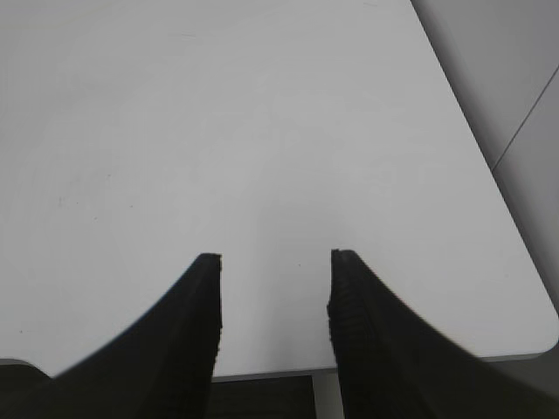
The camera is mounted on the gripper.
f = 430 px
How far from the camera would you say the spot at pixel <8, 209> is?
A. 135 centimetres B. 41 centimetres C. 91 centimetres D. 61 centimetres

B

At what distance from the camera does the spot at pixel <405, 187> appear?
A. 194 centimetres B. 44 centimetres C. 93 centimetres

B

how far is it the spot at pixel <8, 209> to the spot at pixel <143, 133>
A. 5 centimetres B. 26 centimetres C. 9 centimetres D. 15 centimetres

D

How much further away from here is the spot at pixel <378, 35> than the spot at pixel <38, 123>?
A. 19 centimetres B. 12 centimetres

B

The spot at pixel <143, 133> nearer to the lens than the spot at pixel <486, 267>?
A. Yes B. No

B

Depth estimate for the spot at pixel <384, 151>, please.
A. 71 centimetres B. 47 centimetres

B

